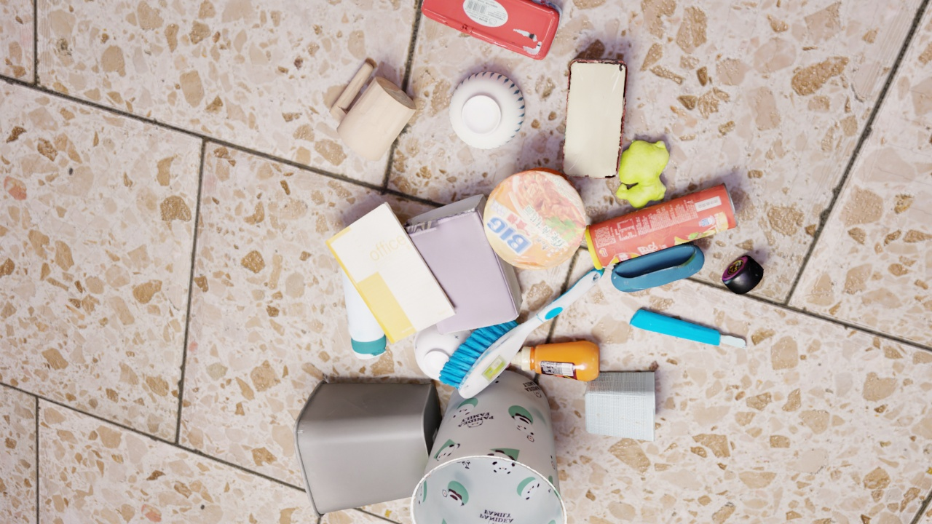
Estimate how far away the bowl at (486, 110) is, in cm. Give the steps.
Edge pixels: (486, 71), (486, 149)
True size ≈ 11.9 cm
Apparent size = 149 - 71 = 78 px
Focal length ≈ 670 px
Depth = focal length * true size / apparent size = 670 * 11.9 / 78 = 102.2 cm
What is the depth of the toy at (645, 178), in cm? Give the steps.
Edge pixels: (641, 140), (641, 208)
True size ≈ 10.3 cm
Apparent size = 208 - 140 = 68 px
Depth = focal length * true size / apparent size = 670 * 10.3 / 68 = 101.5 cm
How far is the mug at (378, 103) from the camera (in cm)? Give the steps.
Edge pixels: (393, 82), (346, 146)
True size ≈ 12.3 cm
Apparent size = sqrt((393 - 346)^2 + (146 - 82)^2) = 79 px
Depth = focal length * true size / apparent size = 670 * 12.3 / 79 = 104.3 cm
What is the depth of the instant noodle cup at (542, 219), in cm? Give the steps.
Edge pixels: (483, 221), (589, 221)
True size ≈ 16.2 cm
Apparent size = 589 - 483 = 106 px
Depth = focal length * true size / apparent size = 670 * 16.2 / 106 = 102.4 cm
